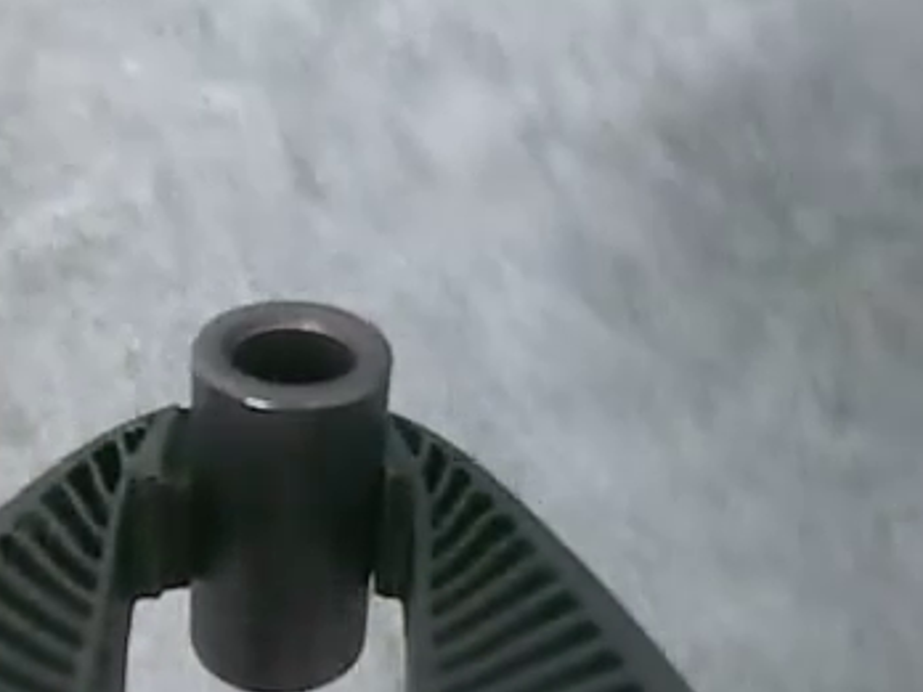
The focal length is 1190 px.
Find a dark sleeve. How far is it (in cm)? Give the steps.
Position in the image: (287, 499)
Edge pixels: (201, 490), (380, 507)
Span in pixels = sqrt((380 - 201)^2 + (507 - 490)^2) = 180 px
Actual span: about 1.8 cm
Depth = focal length * actual span / span in pixels = 1190 * 1.8 / 180 = 11.9 cm
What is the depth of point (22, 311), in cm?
28.5
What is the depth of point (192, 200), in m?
0.280
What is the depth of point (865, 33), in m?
0.247
